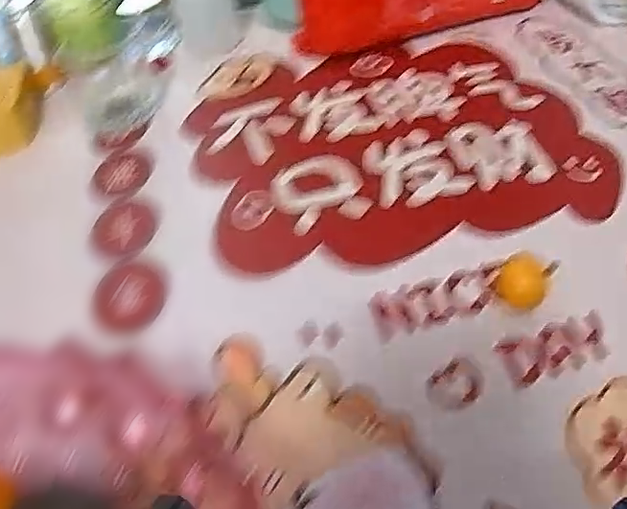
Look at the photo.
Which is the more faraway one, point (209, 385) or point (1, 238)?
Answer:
point (1, 238)
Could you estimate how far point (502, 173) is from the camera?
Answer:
roughly 0.426 m
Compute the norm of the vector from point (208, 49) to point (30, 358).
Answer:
roughly 0.404 m
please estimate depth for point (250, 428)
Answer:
roughly 0.311 m
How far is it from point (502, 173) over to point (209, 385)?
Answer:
roughly 0.261 m
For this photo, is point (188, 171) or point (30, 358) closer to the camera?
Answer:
point (30, 358)
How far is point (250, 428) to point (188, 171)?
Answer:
roughly 0.232 m
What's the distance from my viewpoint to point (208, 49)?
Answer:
roughly 0.583 m
